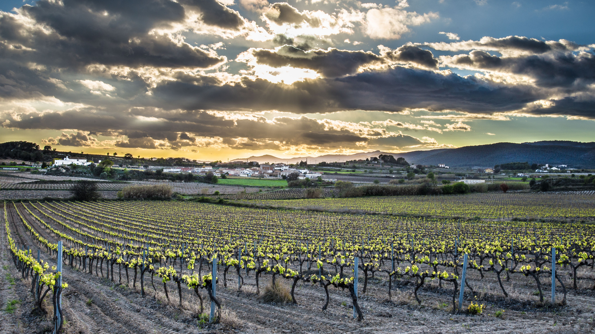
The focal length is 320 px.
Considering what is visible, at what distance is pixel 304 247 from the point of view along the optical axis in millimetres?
18812

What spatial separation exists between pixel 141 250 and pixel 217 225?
12189mm

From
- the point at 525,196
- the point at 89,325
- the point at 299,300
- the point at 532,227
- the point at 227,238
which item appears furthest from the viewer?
the point at 525,196

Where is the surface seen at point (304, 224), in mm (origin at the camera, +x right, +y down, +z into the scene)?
(797, 6329, 34750)

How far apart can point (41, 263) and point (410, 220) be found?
34.6 m

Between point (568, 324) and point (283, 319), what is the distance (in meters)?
7.66

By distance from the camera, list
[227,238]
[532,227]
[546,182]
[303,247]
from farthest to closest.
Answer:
[546,182] → [532,227] → [227,238] → [303,247]

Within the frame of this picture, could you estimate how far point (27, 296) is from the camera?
11.9m

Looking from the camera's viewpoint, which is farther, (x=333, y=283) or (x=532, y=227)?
(x=532, y=227)

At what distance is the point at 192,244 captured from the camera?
912 inches

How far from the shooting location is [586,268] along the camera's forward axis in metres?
14.9

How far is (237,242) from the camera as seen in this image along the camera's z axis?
887 inches

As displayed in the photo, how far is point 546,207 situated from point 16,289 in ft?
197

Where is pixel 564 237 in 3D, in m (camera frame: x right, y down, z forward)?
(19.36, 5.15, 22.98)

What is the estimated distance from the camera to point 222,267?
17344 mm

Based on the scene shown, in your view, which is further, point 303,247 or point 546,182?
point 546,182

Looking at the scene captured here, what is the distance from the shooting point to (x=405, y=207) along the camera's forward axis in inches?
2060

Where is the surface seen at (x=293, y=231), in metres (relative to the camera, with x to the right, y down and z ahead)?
(-0.43, 6.20, 30.58)

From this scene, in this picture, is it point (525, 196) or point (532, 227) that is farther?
point (525, 196)

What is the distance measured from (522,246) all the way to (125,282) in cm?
2165

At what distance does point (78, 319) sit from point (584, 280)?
18.2 m

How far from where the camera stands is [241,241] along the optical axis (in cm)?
2339

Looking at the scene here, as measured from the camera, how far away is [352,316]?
965 centimetres
